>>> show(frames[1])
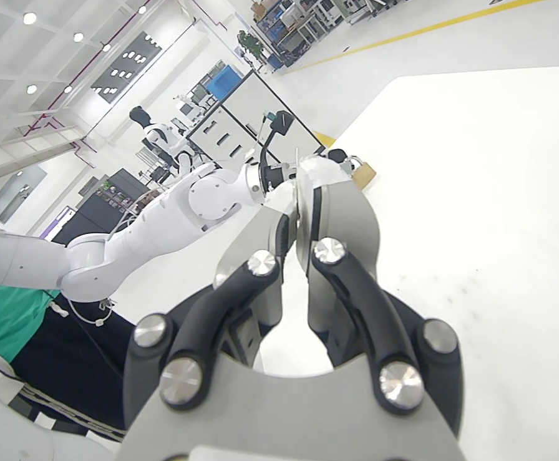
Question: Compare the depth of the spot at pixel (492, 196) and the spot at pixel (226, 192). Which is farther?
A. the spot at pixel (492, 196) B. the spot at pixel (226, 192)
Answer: B

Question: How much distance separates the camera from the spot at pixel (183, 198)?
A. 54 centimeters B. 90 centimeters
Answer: A

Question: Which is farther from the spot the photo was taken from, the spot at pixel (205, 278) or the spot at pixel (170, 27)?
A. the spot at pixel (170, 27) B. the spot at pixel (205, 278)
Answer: A

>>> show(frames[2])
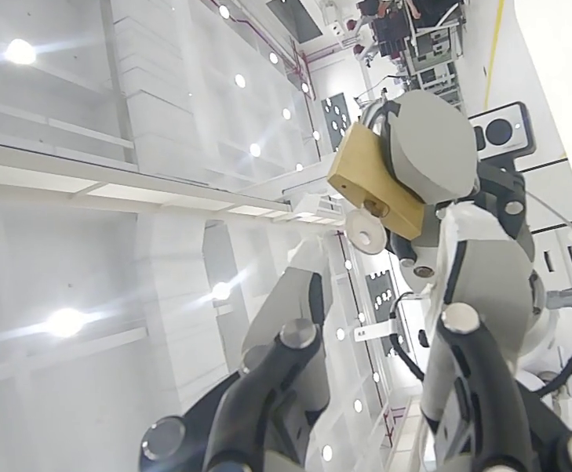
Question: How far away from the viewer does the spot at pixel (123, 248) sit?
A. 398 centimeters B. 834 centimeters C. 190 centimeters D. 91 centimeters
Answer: A

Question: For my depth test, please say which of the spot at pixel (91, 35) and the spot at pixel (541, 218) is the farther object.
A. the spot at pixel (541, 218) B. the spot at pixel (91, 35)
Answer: B

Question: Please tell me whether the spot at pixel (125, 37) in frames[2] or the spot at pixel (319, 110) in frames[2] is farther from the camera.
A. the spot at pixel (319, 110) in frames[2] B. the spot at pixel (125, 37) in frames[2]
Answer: A

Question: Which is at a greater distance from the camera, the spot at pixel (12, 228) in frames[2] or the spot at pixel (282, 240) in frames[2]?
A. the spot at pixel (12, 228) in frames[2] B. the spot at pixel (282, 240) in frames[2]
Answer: B

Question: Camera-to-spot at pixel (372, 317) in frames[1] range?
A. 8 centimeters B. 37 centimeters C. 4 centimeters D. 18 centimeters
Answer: A

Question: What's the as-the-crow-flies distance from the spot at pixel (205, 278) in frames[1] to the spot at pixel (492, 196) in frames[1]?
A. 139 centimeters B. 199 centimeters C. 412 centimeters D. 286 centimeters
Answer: D

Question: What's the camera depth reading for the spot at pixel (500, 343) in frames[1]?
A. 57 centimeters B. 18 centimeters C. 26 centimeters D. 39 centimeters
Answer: C

